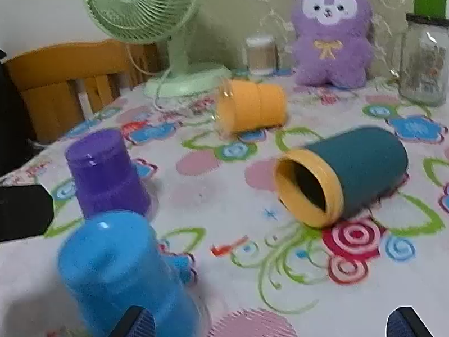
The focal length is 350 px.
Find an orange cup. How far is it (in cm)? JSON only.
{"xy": [245, 107], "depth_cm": 38.6}
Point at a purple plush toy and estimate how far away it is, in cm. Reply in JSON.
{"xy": [333, 13], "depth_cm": 49.0}
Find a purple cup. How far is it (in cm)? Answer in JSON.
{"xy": [105, 175], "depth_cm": 25.5}
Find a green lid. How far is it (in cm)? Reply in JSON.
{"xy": [430, 0], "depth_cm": 38.7}
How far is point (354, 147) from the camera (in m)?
0.269
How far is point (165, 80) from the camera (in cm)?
59.8
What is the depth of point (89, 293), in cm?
14.0
